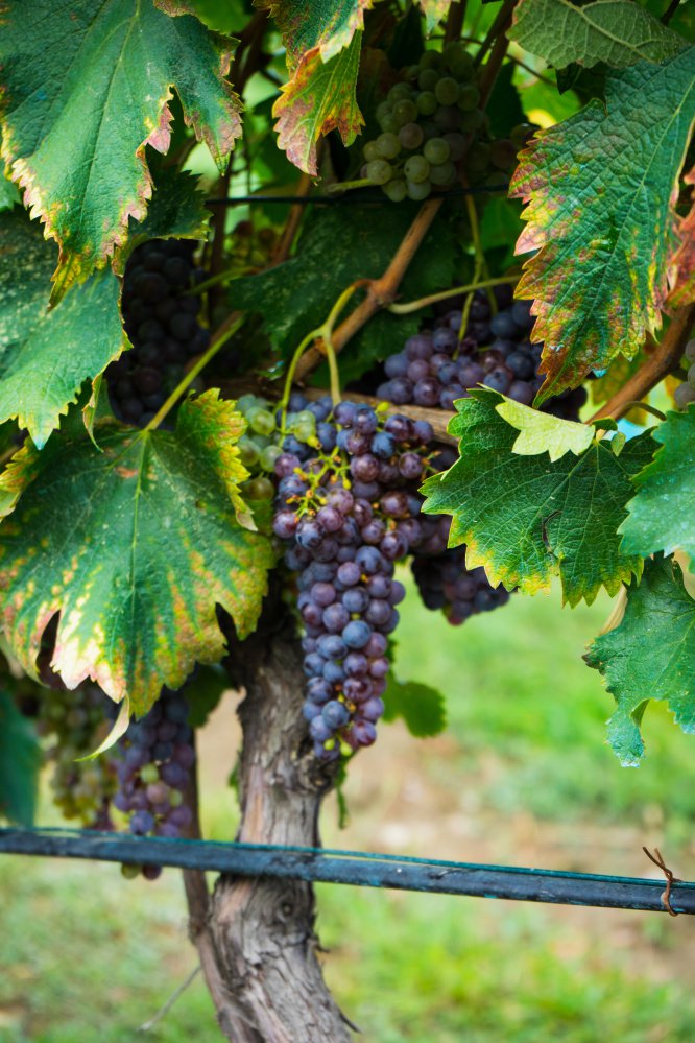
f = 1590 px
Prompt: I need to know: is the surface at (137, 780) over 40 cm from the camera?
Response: Yes

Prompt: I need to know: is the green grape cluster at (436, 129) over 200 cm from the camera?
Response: No

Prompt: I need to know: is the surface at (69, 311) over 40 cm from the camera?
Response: Yes

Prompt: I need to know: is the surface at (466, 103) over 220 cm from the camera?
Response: No

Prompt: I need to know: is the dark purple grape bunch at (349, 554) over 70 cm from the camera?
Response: Yes

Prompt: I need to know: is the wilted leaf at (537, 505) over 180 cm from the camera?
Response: No

